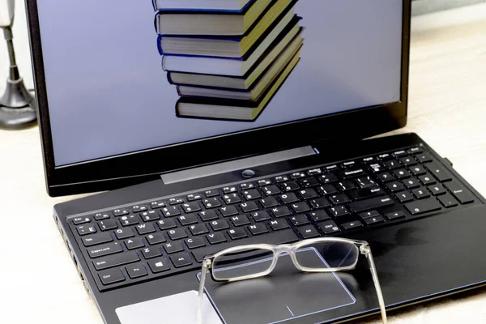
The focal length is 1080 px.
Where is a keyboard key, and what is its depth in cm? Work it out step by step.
Location: (252, 240)
Opposite edges: (193, 253), (295, 234)
Size in pixels = √((295 − 193)² + (253 − 234)²) = 104 px
True size ≈ 8.9 cm
Distance from the camera = focal length × true size / size in pixels = 1080 × 8.9 / 104 = 92.4 cm
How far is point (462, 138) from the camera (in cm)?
109.5
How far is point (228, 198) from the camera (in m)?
0.968
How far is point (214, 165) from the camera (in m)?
1.018
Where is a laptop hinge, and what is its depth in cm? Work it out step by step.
Location: (236, 165)
Opposite edges: (162, 180), (314, 151)
Size in pixels = √((314 − 162)² + (180 − 151)²) = 155 px
True size ≈ 14.7 cm
Distance from the camera = focal length × true size / size in pixels = 1080 × 14.7 / 155 = 102.4 cm
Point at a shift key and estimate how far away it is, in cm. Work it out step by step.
Location: (116, 260)
Opposite edges: (93, 264), (138, 255)
Size in pixels = √((138 − 93)² + (264 − 255)²) = 46 px
True size ≈ 3.7 cm
Distance from the camera = focal length × true size / size in pixels = 1080 × 3.7 / 46 = 86.9 cm
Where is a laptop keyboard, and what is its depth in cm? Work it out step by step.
Location: (262, 215)
Opposite edges: (84, 251), (450, 176)
Size in pixels = √((450 − 84)² + (251 − 176)²) = 374 px
True size ≈ 32.8 cm
Distance from the camera = focal length × true size / size in pixels = 1080 × 32.8 / 374 = 94.7 cm
